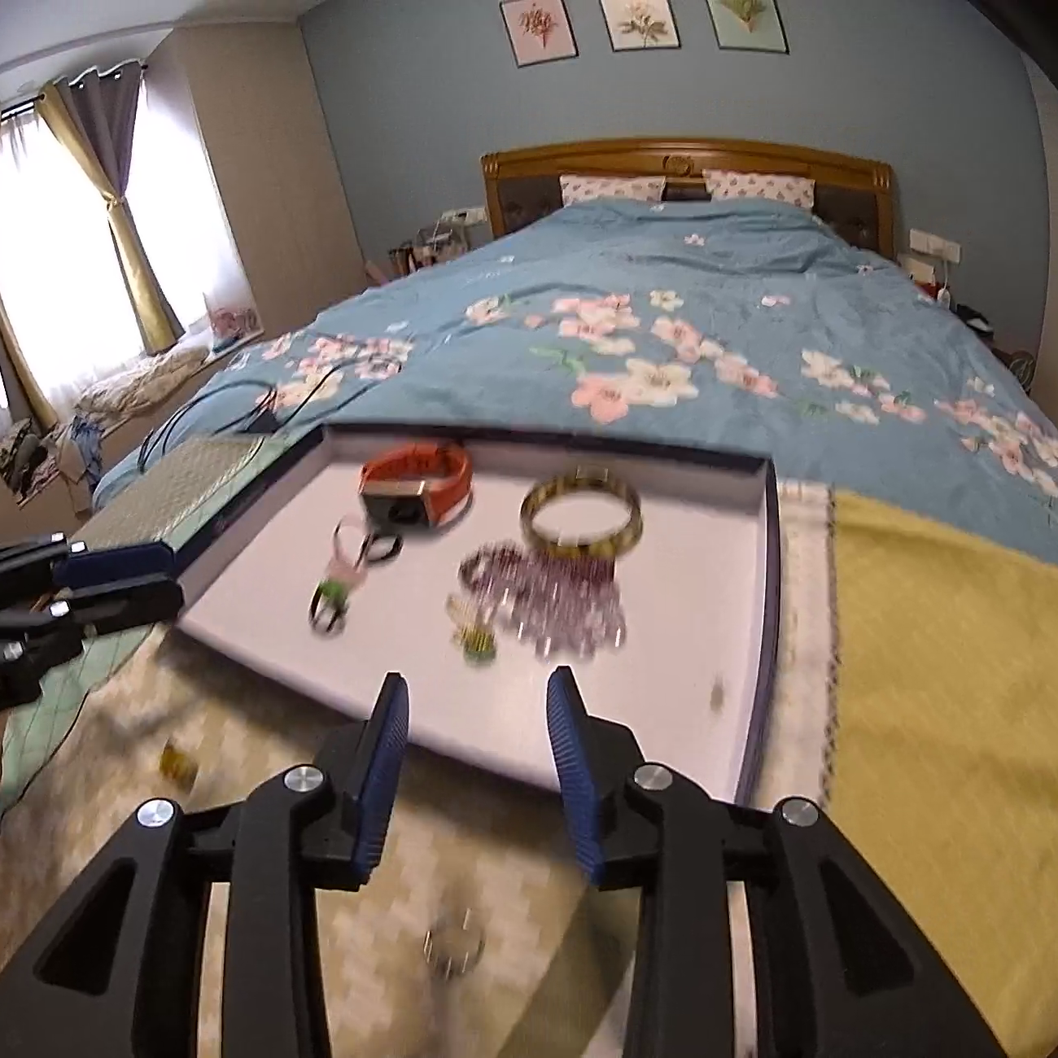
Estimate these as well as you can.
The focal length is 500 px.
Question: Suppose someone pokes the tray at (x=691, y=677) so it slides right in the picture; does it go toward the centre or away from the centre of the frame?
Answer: away from the centre

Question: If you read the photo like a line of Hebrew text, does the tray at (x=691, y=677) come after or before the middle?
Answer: before

